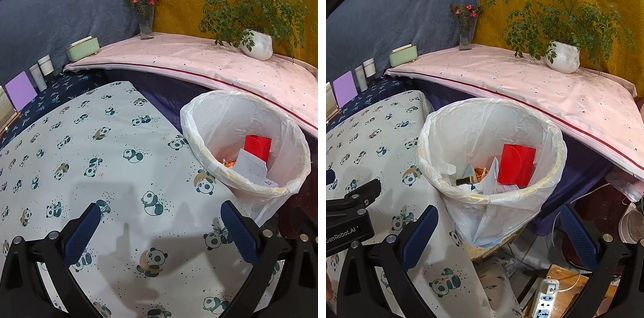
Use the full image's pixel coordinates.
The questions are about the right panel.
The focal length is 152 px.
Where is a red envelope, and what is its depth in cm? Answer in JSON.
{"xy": [515, 166], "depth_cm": 33.4}
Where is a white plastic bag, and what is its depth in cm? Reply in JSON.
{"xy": [550, 137], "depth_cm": 26.3}
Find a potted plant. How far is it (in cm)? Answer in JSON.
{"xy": [563, 56], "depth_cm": 45.7}
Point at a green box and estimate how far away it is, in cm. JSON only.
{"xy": [402, 56], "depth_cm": 60.7}
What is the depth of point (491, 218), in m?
0.204
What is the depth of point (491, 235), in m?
0.227
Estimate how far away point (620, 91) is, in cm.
48.7
